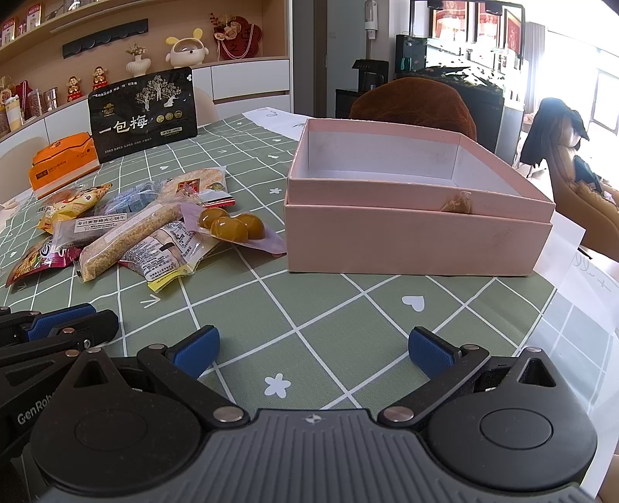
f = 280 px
Operator: What distance separates the surface at (272, 359) from the camera?
Options: 5.6in | 8.8in | 21.1in | 13.6in
Robot: 5.6in
Operator: Q: distance between the surface at (272, 359) and the surface at (347, 47)?
Options: 79.2in | 116.2in | 170.4in
Robot: 116.2in
Operator: Estimate the camera's range to the long grain bar at pixel (128, 240).
Options: 1.2in | 4.2in | 2.2in | 7.9in
Robot: 7.9in
Operator: How far away does the surface at (456, 382) sit from the point where this was shot?
Options: 5.5in | 2.6in | 25.8in | 12.0in
Robot: 2.6in
Operator: Please give distance of the long grain bar at pixel (128, 240) from the surface at (324, 41).
Options: 220.8in | 73.6in | 127.5in | 382.5in
Robot: 127.5in
Operator: Distance from the surface at (525, 224) to the surface at (303, 186)?
Options: 0.9in | 3.2in | 1.7in | 6.1in
Robot: 6.1in
Operator: Find which of the surface at (134, 375) and the surface at (347, 47) lies farther from the camera.
Options: the surface at (347, 47) | the surface at (134, 375)
Robot: the surface at (347, 47)
